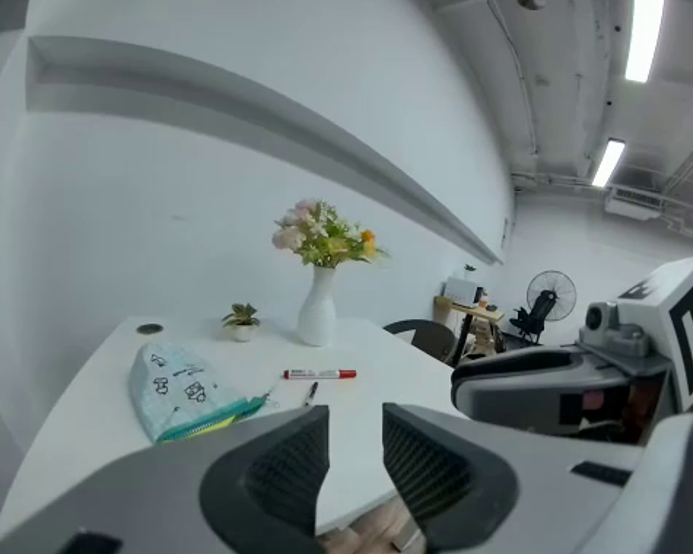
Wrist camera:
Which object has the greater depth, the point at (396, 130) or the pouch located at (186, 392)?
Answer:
The point at (396, 130).
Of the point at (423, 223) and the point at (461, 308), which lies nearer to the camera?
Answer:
The point at (423, 223).
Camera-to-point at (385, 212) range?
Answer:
About 1.259 m.
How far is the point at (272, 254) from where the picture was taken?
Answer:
About 0.837 m.
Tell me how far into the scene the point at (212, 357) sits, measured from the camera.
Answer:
About 0.384 m.
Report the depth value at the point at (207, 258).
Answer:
About 0.675 m.
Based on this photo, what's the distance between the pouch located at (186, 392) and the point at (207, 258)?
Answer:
About 0.556 m.
